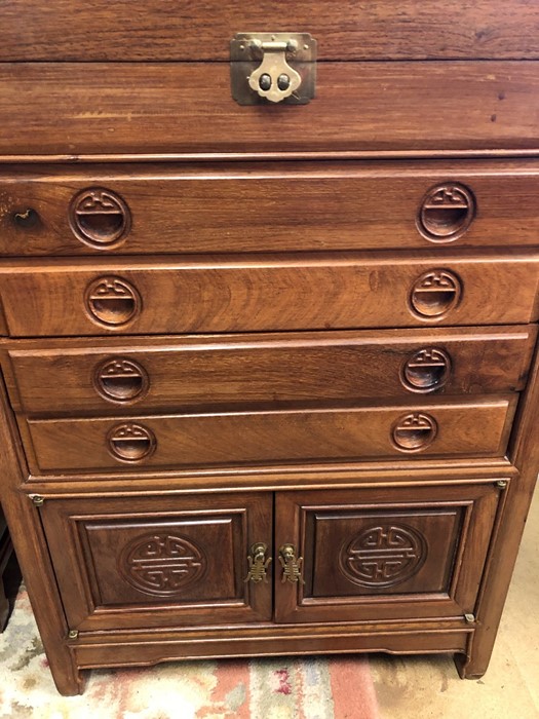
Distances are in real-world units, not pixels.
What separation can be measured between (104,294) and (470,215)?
0.45m

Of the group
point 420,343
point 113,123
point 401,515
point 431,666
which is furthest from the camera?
point 431,666

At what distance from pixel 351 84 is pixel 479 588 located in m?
0.78

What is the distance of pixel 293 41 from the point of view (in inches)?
23.1

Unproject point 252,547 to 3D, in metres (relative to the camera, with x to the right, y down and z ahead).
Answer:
(-0.03, 0.29, 0.89)

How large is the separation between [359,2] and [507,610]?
1.10 metres

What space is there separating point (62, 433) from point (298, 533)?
1.25 ft

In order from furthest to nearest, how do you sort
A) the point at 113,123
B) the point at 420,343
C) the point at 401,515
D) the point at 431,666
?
the point at 431,666 > the point at 401,515 > the point at 420,343 > the point at 113,123

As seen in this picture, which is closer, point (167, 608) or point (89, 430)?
point (89, 430)

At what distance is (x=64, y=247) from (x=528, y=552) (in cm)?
116

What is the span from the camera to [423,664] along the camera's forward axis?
1.05 metres

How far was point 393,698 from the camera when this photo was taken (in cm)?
100

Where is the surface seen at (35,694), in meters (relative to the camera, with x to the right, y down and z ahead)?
(-0.41, 0.58, 1.00)

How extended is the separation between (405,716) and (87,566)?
585mm

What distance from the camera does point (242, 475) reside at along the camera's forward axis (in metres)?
0.82

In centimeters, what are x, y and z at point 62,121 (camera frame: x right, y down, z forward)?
(-22, -25, 61)

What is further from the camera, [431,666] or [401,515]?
[431,666]

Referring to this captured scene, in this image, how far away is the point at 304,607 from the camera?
95 centimetres

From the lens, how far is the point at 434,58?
606 mm

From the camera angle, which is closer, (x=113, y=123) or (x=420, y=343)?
(x=113, y=123)

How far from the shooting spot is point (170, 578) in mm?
922

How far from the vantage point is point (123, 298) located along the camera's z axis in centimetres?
70

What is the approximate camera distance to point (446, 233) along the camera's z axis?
69 cm
